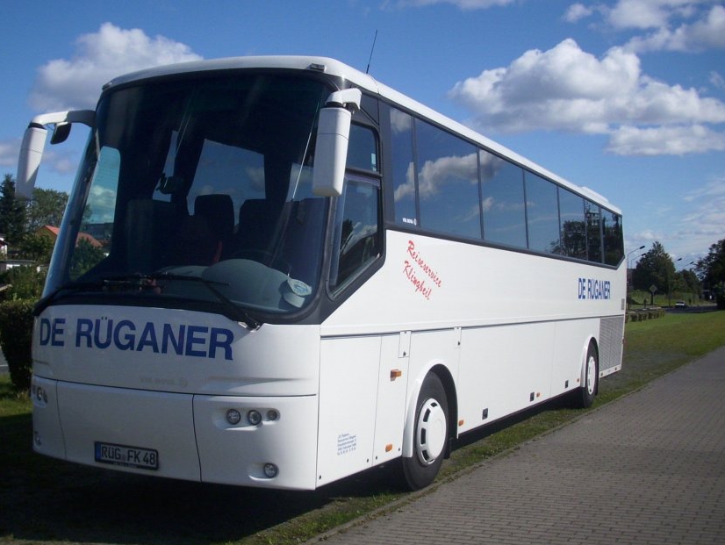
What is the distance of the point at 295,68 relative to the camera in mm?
6854

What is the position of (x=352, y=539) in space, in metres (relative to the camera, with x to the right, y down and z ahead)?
(-0.08, 1.98, 6.40)

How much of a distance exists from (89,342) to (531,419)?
875 centimetres

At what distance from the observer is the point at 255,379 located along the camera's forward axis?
6134 millimetres

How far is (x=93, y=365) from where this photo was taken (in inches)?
259

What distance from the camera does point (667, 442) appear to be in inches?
434

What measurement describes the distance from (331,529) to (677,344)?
96.1 feet

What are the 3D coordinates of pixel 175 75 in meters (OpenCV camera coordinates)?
(-1.58, -1.66, 7.13)

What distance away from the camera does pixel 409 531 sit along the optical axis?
262 inches

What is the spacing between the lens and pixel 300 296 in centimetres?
633

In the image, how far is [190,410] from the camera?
20.4 ft

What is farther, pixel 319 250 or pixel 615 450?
pixel 615 450

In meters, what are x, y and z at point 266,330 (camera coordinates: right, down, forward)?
(-0.69, 0.41, 6.12)

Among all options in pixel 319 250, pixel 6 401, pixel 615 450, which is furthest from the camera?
pixel 6 401

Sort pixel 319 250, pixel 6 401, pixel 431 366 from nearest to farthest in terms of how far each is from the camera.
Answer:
pixel 319 250 → pixel 431 366 → pixel 6 401

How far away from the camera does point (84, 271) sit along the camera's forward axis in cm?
694

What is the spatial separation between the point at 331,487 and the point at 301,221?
3231mm

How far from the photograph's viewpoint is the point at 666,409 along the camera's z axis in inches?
567

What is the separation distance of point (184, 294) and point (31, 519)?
241 centimetres

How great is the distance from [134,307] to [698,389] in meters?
14.3

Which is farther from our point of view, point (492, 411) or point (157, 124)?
point (492, 411)

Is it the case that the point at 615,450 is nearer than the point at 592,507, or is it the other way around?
the point at 592,507

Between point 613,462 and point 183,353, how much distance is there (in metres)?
5.50
